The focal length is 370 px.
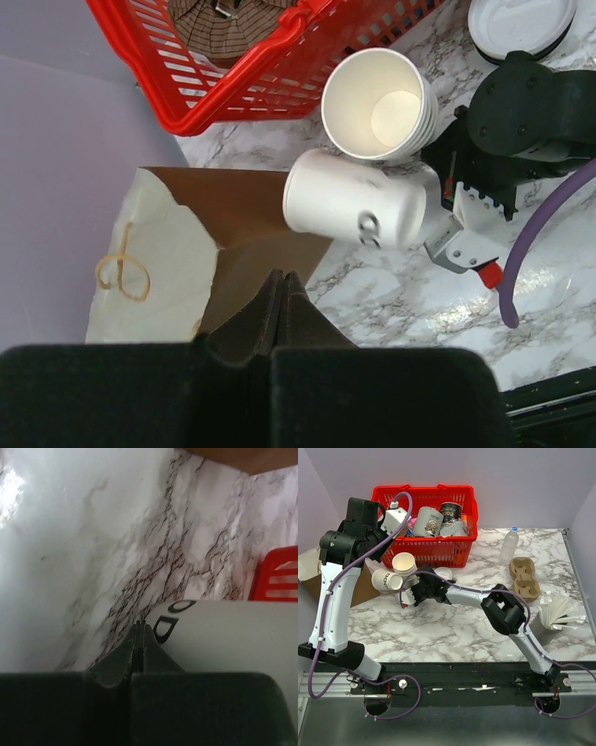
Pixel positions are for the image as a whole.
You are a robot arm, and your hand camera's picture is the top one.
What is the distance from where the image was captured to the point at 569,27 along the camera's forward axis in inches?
14.86

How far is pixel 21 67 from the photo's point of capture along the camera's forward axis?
51.2 cm

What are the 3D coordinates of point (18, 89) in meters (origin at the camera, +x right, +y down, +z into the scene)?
(-0.383, -0.187, 0.490)

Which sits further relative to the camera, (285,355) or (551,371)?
(551,371)

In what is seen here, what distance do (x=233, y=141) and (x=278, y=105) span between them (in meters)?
0.184

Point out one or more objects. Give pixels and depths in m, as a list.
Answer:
- brown paper bag [233, 215]: 0.316 m

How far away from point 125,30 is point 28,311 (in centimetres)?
29.5

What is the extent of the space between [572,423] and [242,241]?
0.449 m

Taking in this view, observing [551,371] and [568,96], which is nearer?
[568,96]

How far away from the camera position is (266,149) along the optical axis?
559 mm

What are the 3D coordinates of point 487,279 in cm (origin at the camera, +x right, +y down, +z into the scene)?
(16.3, 4.4, 31.6)

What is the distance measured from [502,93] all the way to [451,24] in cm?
25.5

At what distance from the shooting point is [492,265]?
317 mm

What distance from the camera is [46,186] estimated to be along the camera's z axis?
0.453 metres

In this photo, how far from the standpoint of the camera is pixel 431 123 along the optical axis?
329 millimetres

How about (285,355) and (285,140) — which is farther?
(285,140)

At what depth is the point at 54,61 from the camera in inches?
21.67

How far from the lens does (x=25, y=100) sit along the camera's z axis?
49.0cm
